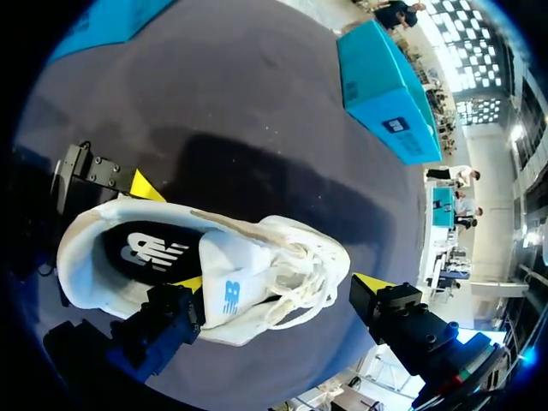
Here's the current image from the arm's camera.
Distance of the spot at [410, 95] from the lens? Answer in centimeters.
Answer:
~21.0 centimeters
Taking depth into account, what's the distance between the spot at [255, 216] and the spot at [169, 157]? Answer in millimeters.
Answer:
~118 millimeters
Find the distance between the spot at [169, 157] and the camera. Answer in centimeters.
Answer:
~15.2 centimeters
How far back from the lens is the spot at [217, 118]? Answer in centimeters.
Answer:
~17.8 centimeters
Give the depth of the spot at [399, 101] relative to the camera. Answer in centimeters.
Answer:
~23.5 centimeters
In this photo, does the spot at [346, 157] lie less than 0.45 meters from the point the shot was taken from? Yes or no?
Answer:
Yes
